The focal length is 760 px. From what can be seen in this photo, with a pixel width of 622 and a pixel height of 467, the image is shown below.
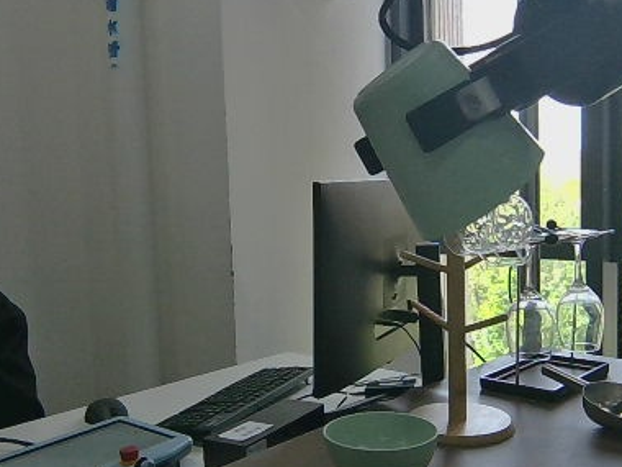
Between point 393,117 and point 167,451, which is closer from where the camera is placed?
point 393,117

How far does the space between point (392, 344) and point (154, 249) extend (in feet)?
5.14

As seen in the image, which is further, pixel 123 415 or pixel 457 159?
pixel 123 415

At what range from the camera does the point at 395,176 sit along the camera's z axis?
39.0 centimetres

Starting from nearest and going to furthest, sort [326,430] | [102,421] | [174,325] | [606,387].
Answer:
[326,430] < [606,387] < [102,421] < [174,325]

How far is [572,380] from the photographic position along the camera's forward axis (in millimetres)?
1112

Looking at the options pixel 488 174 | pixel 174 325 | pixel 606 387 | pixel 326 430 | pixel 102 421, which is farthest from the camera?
pixel 174 325

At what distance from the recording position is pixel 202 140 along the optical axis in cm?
254.8

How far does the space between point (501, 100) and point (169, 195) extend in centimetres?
235.2

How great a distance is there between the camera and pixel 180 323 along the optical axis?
105.54 inches

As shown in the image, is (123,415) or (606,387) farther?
(123,415)

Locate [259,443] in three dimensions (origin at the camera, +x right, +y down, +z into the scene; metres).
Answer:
(-0.077, 0.315, 1.137)

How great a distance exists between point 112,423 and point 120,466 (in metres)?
0.22

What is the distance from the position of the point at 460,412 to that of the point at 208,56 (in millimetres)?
1771

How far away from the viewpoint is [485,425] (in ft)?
3.32

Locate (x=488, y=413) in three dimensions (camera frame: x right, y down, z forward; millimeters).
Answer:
(250, 254, 1059)

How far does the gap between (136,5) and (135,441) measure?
5.908ft

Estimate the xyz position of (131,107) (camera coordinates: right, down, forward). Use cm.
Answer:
(-61.4, -43.2, 264.6)

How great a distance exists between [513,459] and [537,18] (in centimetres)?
66.7

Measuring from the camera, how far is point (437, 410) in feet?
3.57

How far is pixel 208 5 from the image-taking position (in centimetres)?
248.9

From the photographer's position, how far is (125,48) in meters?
2.62

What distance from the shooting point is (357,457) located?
2.714ft
